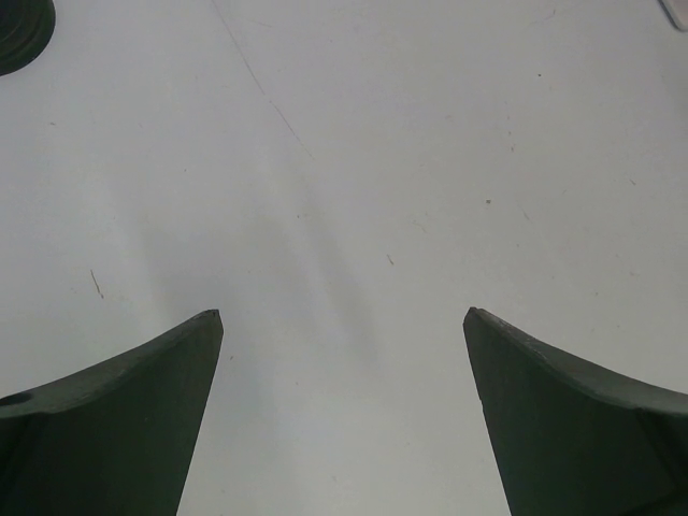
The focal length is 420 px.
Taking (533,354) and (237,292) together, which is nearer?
(533,354)

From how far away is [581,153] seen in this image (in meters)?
0.393

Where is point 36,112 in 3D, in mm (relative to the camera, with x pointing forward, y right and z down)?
(357, -268, -128)

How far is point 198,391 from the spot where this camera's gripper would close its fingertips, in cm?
5.4

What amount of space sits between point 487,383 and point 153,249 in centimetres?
30.3

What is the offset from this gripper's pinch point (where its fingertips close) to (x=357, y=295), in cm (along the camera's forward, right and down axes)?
(20.5, 1.0, 1.1)

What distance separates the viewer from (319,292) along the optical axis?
13.85 inches

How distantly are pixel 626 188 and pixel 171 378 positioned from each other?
1.407 ft

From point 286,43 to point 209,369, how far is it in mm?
345

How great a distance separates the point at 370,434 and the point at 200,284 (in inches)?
7.27

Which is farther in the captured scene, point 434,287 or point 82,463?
point 434,287

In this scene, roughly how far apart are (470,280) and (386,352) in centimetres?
9.6

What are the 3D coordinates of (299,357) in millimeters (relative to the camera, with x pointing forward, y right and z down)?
(342, -39, 78)

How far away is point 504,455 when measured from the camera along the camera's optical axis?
11.4 cm

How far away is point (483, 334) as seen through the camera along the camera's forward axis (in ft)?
0.426

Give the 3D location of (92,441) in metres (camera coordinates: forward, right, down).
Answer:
(0.075, -0.046, 0.033)

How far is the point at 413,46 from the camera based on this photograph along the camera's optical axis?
397mm

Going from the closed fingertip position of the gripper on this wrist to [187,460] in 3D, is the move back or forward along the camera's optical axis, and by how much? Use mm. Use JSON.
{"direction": "back", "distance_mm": 30}

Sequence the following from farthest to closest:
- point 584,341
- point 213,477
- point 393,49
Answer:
point 393,49 → point 584,341 → point 213,477

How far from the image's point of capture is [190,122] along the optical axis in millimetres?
367

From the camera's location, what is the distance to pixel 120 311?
337mm

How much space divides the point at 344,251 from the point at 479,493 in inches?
8.92

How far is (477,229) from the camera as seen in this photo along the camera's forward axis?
1.221 ft

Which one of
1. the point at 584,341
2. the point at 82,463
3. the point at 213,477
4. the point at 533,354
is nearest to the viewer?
the point at 82,463

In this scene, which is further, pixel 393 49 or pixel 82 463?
pixel 393 49

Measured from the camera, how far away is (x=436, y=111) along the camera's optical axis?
0.388m

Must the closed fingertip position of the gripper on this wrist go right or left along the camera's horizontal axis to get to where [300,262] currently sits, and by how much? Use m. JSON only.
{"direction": "left", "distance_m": 0.038}
